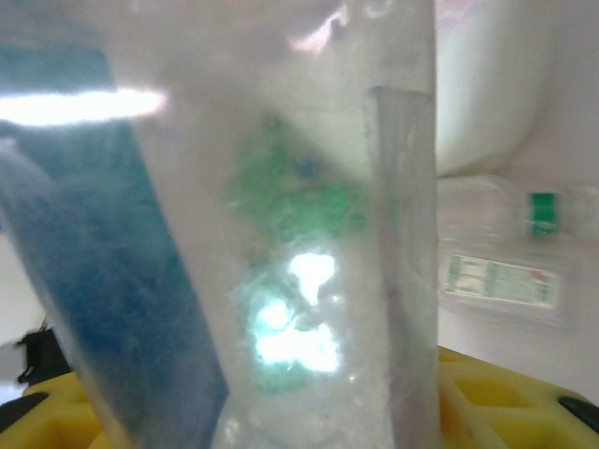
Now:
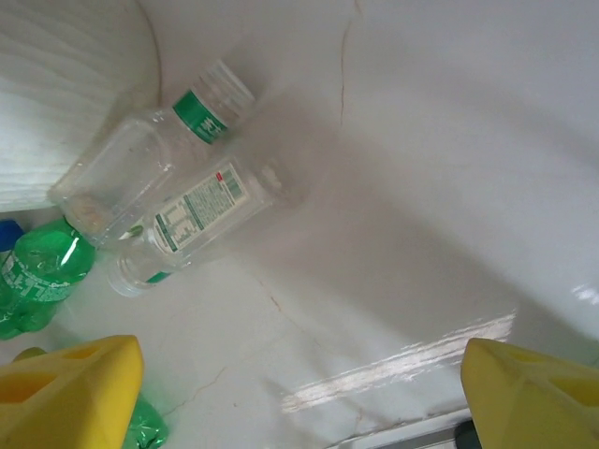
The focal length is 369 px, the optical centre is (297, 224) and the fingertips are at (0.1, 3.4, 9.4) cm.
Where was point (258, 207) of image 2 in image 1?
[548, 320]
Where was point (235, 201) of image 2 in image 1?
[536, 301]
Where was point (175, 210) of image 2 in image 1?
[477, 266]
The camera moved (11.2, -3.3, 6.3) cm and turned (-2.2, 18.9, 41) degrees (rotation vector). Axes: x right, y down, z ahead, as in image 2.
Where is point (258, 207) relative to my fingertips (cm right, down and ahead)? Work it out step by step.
Same point in image 1: (548, 320)
Lens distortion: small
With the camera's turn undone = (548, 320) rotated by (2.2, -18.9, -41) degrees = (402, 172)
Disparity in x = 402 - 258 = 144 px
Pixels from centre = 402 - 297 = 105 px
Depth = (focal length * move right - pixels from centre * move ahead) / disparity = (369 * 11.2 - 105 * 6.3) / 144 = (4132.8 - 661.5) / 144 = 3471.3 / 144 = 24.1 cm
Right of the camera = (x - centre x) * depth / focal length = (258 - 297) * 24.1 / 369 = -2.5 cm
Down from the camera = (y - centre y) * depth / focal length = (207 - 224) * 24.1 / 369 = -1.1 cm
Offset = (right, down, depth) - fingertips = (-2.5, -1.1, 24.1) - (0.1, 3.4, 9.4) = (-2.6, -4.5, 14.7) cm
Would the fingertips close on that exact spot? no
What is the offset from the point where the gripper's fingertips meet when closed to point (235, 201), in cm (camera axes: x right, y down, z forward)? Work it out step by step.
Same point in image 1: (536, 301)
Lens distortion: small
With the camera's turn undone = (536, 301) rotated by (2.2, -18.9, -41) degrees = (386, 165)
Disparity in x = 386 - 235 = 151 px
Pixels from centre = 386 - 297 = 89 px
Depth = (focal length * move right - pixels from centre * move ahead) / disparity = (369 * 11.2 - 89 * 6.3) / 151 = (4132.8 - 560.7) / 151 = 3572.1 / 151 = 23.7 cm
Right of the camera = (x - centre x) * depth / focal length = (235 - 297) * 23.7 / 369 = -4.0 cm
Down from the camera = (y - centre y) * depth / focal length = (201 - 224) * 23.7 / 369 = -1.5 cm
Offset = (right, down, depth) - fingertips = (-4.0, -1.5, 23.7) - (0.1, 3.4, 9.4) = (-4.1, -4.9, 14.3) cm
Would the fingertips close on that exact spot? no
